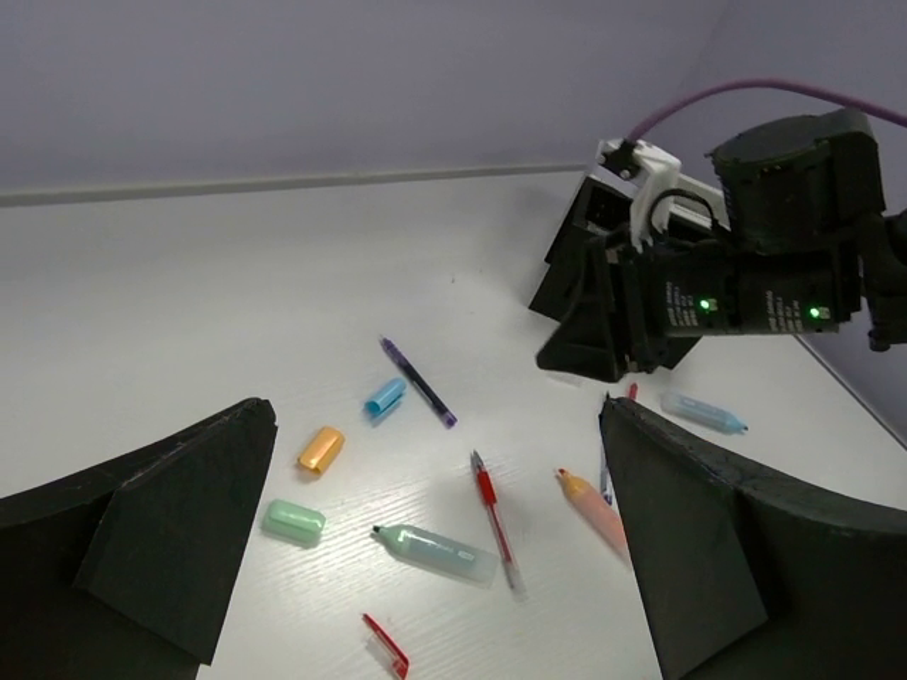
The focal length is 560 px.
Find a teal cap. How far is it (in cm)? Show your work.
Location: (288, 520)
Endpoints: (266, 512), (321, 532)
Size in pixels = sqrt((321 - 266)^2 + (532 - 512)^2) = 59 px
Physical size: about 4.3 cm
Depth = focal length * physical size / size in pixels = 560 * 4.3 / 59 = 40.8 cm
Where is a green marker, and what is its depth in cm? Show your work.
Location: (414, 544)
Endpoints: (373, 531), (494, 571)
Size in pixels = sqrt((494 - 373)^2 + (571 - 531)^2) = 127 px
Physical size: about 10.1 cm
Depth = focal length * physical size / size in pixels = 560 * 10.1 / 127 = 44.5 cm
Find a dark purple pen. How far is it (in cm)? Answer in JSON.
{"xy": [448, 418], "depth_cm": 51.7}
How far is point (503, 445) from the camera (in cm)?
52.0
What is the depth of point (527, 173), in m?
0.864
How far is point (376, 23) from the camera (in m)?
0.619
